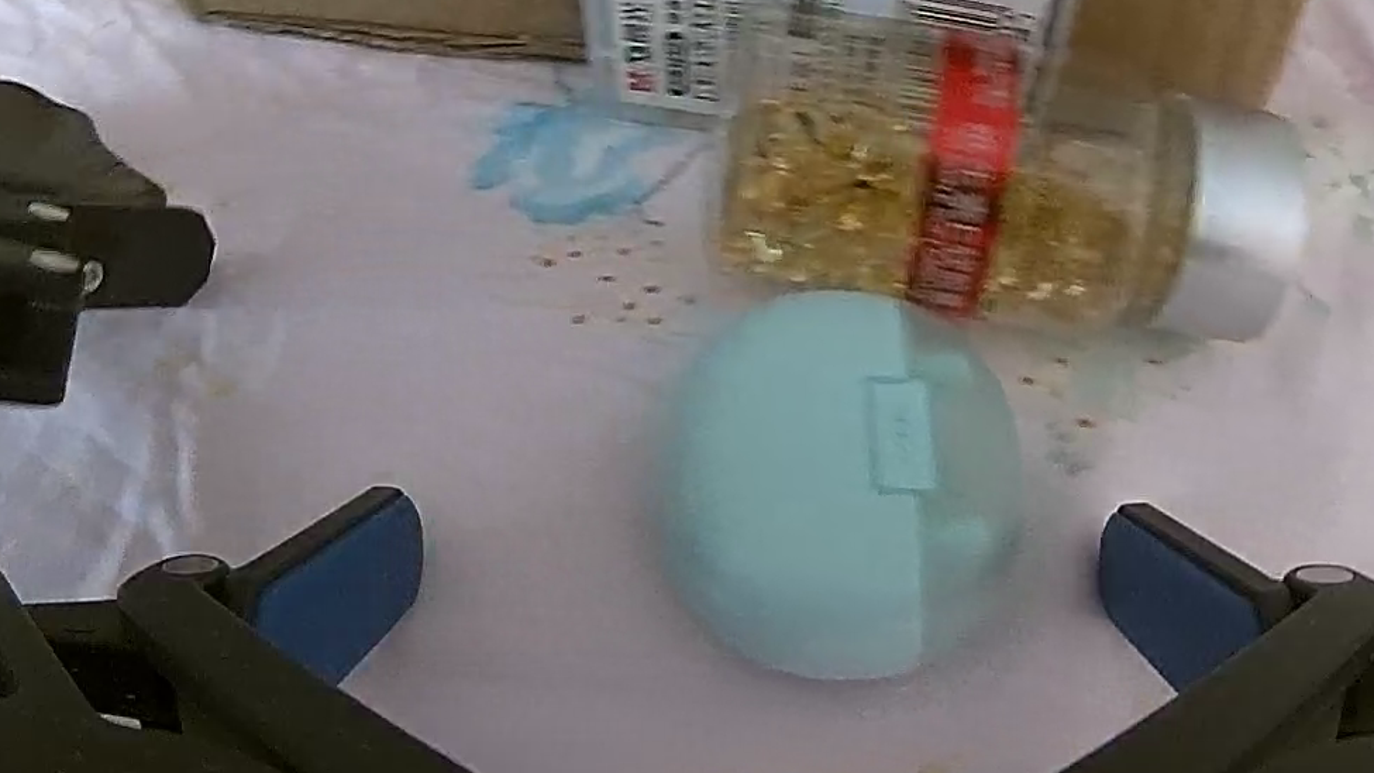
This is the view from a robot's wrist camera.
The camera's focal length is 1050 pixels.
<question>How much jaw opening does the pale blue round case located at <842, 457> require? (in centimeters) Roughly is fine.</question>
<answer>approximately 5cm</answer>
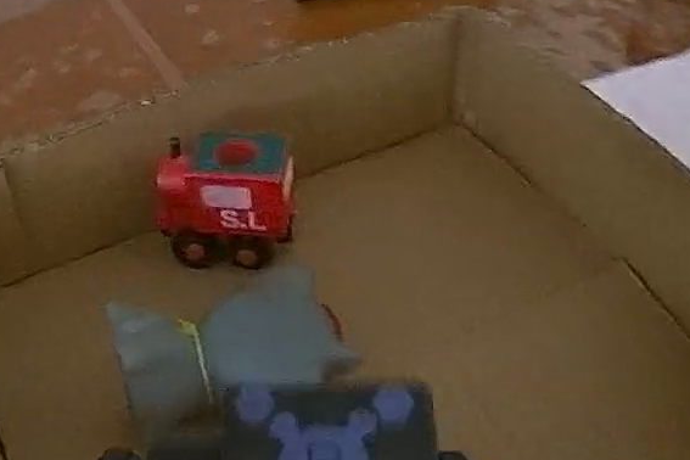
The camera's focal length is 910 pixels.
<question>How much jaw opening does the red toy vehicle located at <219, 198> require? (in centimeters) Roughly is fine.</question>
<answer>approximately 5cm</answer>
